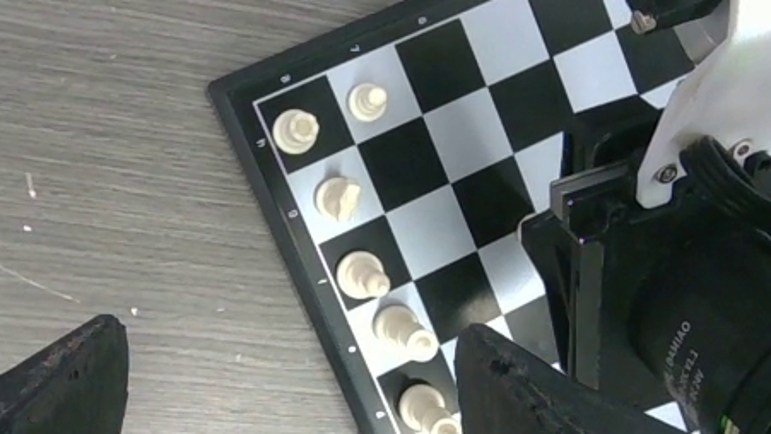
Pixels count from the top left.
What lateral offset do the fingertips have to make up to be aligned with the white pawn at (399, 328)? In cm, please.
4.4 centimeters right
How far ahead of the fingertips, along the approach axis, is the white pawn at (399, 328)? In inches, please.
about 3.6 inches
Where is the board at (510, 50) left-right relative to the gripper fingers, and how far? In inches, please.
3.6 inches right
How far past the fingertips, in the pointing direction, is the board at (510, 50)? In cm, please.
about 18.6 centimeters
